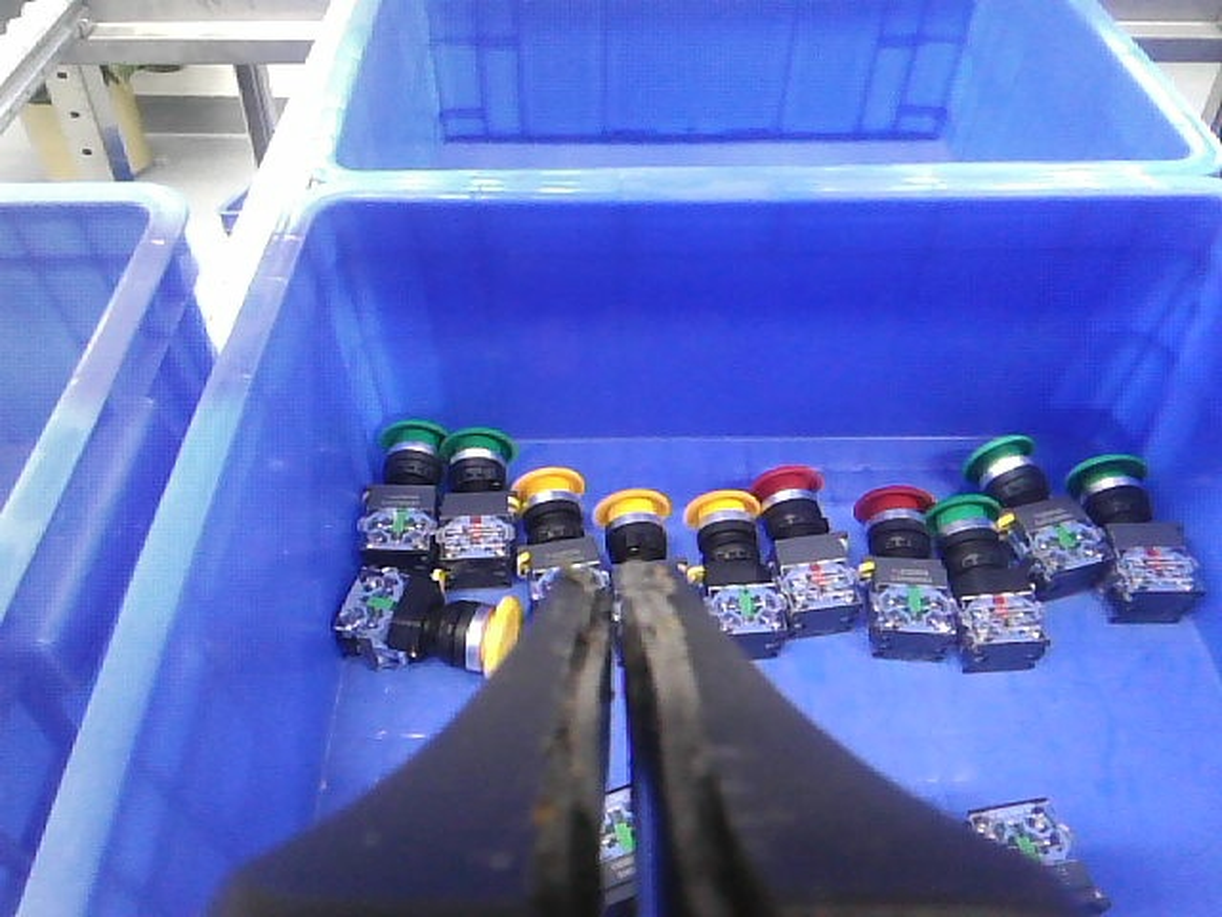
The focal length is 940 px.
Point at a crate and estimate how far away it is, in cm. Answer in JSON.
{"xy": [902, 90], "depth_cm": 68.0}
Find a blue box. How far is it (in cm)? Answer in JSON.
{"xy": [104, 342], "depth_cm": 34.0}
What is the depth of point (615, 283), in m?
0.44
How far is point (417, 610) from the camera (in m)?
0.41
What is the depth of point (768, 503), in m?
0.46
